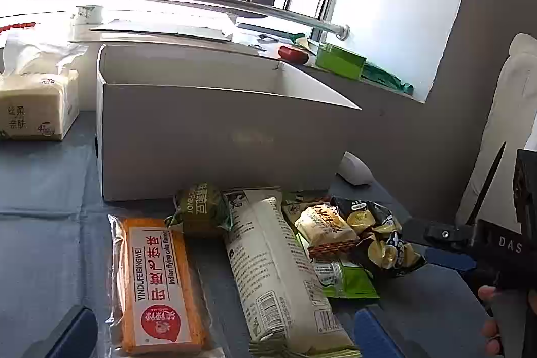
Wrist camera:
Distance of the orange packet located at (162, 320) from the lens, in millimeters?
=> 192 mm
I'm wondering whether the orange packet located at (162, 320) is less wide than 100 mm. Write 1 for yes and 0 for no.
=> 1
